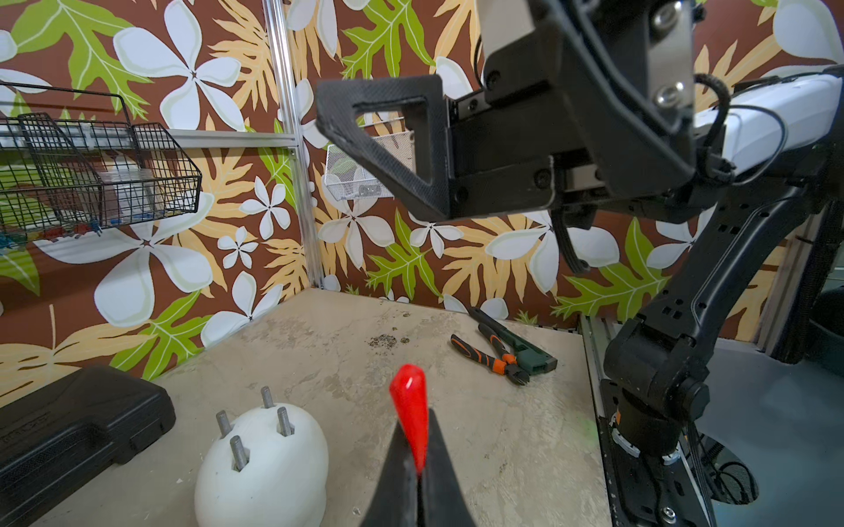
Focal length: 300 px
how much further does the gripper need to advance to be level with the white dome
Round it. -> 9 cm.
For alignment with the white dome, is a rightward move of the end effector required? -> no
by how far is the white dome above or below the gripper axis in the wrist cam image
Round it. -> Target offset 18 cm down.
